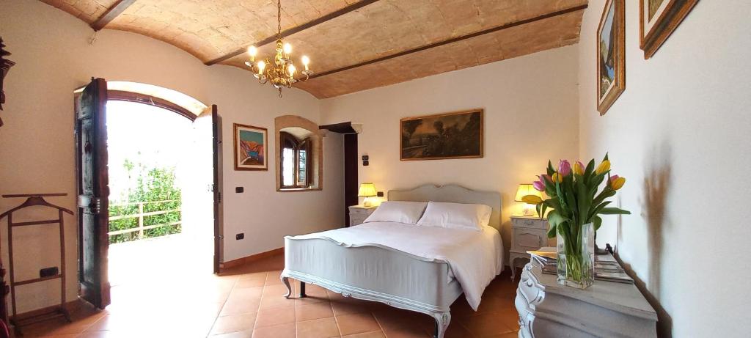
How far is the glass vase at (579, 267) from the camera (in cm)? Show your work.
Edge pixels: (583, 224), (582, 289)
True size ≈ 24.1 cm
Size in the image = sqrt((583 - 582)^2 + (289 - 224)^2) = 65 px
Focal length ≈ 290 px
Distance from the camera = focal length * true size / size in the image = 290 * 24.1 / 65 = 107.5 cm
